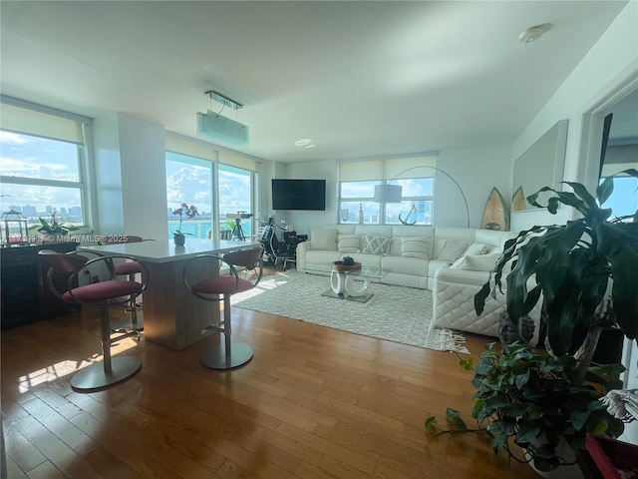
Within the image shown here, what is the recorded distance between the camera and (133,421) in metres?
1.46

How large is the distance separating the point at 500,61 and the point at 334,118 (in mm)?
1761

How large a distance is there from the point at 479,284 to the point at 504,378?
1473 mm

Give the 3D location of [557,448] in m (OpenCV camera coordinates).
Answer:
(1.05, 0.92, 1.14)

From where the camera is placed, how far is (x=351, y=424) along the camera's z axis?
147 cm

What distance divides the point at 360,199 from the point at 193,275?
13.6ft

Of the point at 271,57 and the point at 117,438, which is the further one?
the point at 271,57

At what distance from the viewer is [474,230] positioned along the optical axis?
436 cm

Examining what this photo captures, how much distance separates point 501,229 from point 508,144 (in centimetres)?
146

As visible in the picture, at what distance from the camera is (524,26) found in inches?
64.4

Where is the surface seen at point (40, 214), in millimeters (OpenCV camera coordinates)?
(-3323, -303, 3094)

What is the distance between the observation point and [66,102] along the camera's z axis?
2.84 metres

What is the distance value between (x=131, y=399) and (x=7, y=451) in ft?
1.64

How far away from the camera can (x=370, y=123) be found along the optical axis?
11.3 feet

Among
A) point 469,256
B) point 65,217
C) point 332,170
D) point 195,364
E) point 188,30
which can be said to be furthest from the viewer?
point 332,170

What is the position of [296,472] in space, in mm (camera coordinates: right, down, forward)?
(-103, 1071, 1193)

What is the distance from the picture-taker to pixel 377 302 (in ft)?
11.3

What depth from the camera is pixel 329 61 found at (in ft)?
6.62

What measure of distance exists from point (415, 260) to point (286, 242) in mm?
2705

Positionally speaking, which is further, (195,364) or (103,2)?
(195,364)

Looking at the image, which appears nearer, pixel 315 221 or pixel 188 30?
pixel 188 30

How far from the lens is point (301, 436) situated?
1384 mm

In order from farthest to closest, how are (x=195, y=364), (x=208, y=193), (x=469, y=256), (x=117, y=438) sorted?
(x=208, y=193) → (x=469, y=256) → (x=195, y=364) → (x=117, y=438)
